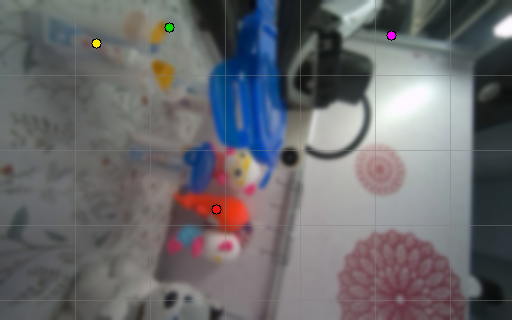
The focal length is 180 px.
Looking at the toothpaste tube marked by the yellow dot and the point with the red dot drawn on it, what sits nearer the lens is the toothpaste tube marked by the yellow dot.
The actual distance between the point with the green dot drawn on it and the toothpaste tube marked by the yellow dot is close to 7 centimetres.
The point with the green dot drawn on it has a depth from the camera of 20 centimetres.
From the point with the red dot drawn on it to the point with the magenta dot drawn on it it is 88 centimetres.
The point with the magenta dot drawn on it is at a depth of 69 centimetres.
